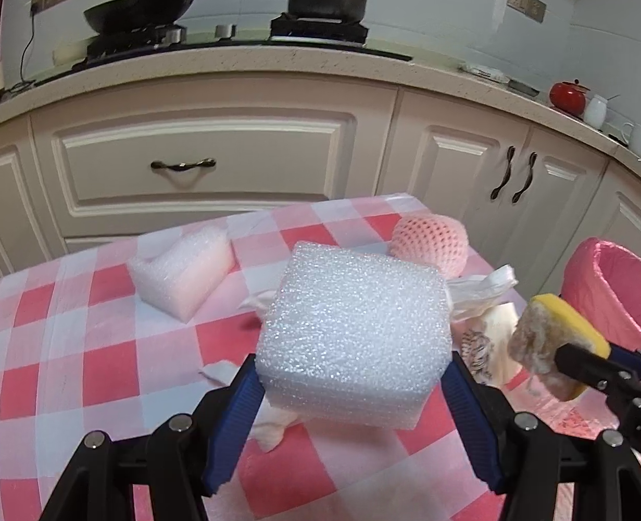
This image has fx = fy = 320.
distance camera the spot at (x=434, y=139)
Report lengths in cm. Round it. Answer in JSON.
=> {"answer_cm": 54}
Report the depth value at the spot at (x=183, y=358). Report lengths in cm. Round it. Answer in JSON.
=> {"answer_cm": 24}
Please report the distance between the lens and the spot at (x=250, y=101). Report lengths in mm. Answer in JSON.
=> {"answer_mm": 477}
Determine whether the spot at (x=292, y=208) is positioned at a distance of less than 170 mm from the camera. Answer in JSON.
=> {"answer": false}
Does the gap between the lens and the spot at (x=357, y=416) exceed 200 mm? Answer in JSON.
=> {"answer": false}
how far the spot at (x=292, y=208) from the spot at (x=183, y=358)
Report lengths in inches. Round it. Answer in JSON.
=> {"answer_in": 10}
